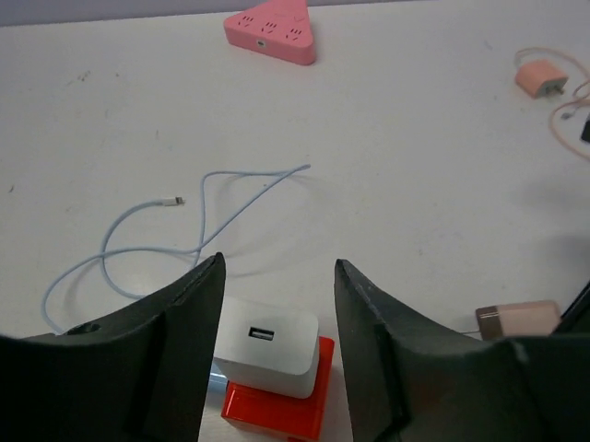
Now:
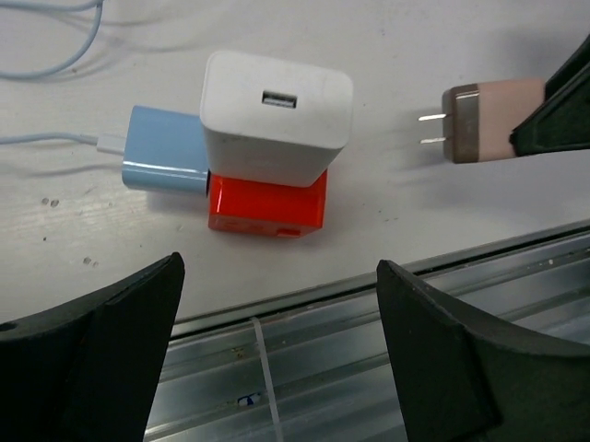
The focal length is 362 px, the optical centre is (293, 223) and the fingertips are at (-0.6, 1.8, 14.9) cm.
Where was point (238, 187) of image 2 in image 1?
[246, 393]
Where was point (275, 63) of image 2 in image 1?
[262, 307]
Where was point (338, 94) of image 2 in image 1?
[305, 331]
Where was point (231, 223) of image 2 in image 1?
[245, 425]
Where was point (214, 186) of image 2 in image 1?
[229, 390]
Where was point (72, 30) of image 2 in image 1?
[184, 265]
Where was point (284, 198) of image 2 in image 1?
[284, 407]
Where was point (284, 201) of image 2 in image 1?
[284, 410]
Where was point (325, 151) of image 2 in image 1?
[294, 375]
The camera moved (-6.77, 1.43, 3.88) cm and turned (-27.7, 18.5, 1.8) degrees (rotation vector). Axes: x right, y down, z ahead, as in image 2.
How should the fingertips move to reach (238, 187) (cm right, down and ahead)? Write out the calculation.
Match in image 1: (246, 393)
Lens distortion: small
Corrected for the turn = (246, 393) rotated by (27.7, -18.5, -1.8) degrees = (130, 215)
Parallax in x = 130 - 238 = -108 px
Pixels from centre = 130 - 293 = -163 px
Depth = (focal length × move right - pixels from centre × move ahead) / parallax = (362 × (-6.77) - (-163) × 3.88) / (-108) = (-2450.74 - (-632.44)) / (-108) = -1818.3 / (-108) = 16.8 cm
Right of the camera = (x - centre x) × depth / focal length = (238 - 293) × 16.8 / 362 = -2.6 cm
Down from the camera = (y - centre y) × depth / focal length = (187 - 223) × 16.8 / 362 = -1.7 cm
From the fingertips = (right, down, depth) - fingertips = (-2.6, -1.7, 16.8) - (-0.6, 1.8, 14.9) = (-2.0, -3.5, 1.9) cm
Between the fingers? no
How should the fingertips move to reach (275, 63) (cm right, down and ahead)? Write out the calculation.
Match in image 1: (262, 307)
Lens distortion: small
Corrected for the turn = (262, 307) rotated by (27.7, -18.5, -1.8) degrees = (133, 129)
Parallax in x = 133 - 275 = -142 px
Pixels from centre = 133 - 293 = -160 px
Depth = (focal length × move right - pixels from centre × move ahead) / parallax = (362 × (-6.77) - (-160) × 3.88) / (-142) = (-2450.74 - (-620.8)) / (-142) = -1829.94 / (-142) = 12.9 cm
Right of the camera = (x - centre x) × depth / focal length = (275 - 293) × 12.9 / 362 = -0.6 cm
Down from the camera = (y - centre y) × depth / focal length = (63 - 223) × 12.9 / 362 = -5.7 cm
From the fingertips = (right, down, depth) - fingertips = (-0.6, -5.7, 12.9) - (-0.6, 1.8, 14.9) = (0.0, -7.5, -2.0) cm
Between the fingers? no
